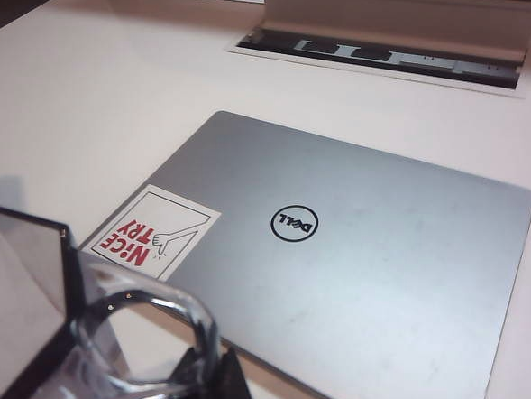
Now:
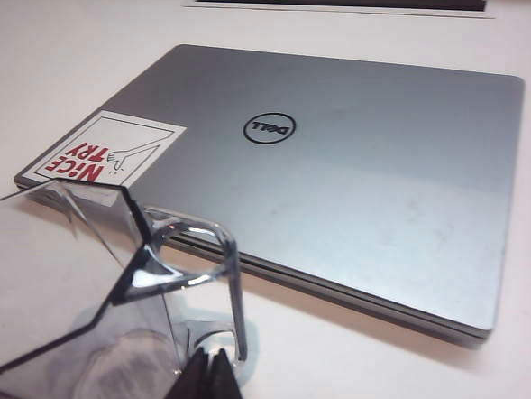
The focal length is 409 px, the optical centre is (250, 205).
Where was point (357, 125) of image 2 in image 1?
[373, 229]
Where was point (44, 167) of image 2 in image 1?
[99, 244]
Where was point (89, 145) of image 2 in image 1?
[138, 224]
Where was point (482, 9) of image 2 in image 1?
[514, 85]
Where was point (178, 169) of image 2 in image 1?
[213, 260]
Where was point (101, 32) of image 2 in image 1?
[148, 78]
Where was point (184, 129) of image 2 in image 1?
[219, 215]
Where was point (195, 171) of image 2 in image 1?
[226, 265]
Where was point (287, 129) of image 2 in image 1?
[309, 226]
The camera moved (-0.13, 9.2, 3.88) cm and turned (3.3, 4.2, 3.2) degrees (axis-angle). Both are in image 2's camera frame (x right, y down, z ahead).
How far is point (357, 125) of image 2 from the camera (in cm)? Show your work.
Same point in image 1: (373, 229)
Lens distortion: small
Corrected for the turn = (373, 229) rotated by (-3.3, -4.2, -3.2) degrees = (343, 246)
Shift in y = 246 - 125 = 121 px
Pixels from centre = 246 - 205 = 41 px
Depth = (focal length * move down - pixels from centre * move ahead) / shift = (409 * 9.2 - 41 * 3.88) / 121 = (3762.8 - 159.08) / 121 = 3603.72 / 121 = 29.8 cm
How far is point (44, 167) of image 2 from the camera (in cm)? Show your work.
Same point in image 1: (99, 244)
Lens distortion: small
Corrected for the turn = (99, 244) rotated by (-3.3, -4.2, -3.2) degrees = (66, 279)
Shift in y = 279 - 167 = 112 px
Pixels from centre = 279 - 205 = 74 px
Depth = (focal length * move down - pixels from centre * move ahead) / shift = (409 * 9.2 - 74 * 3.88) / 112 = (3762.8 - 287.12) / 112 = 3475.68 / 112 = 31.0 cm
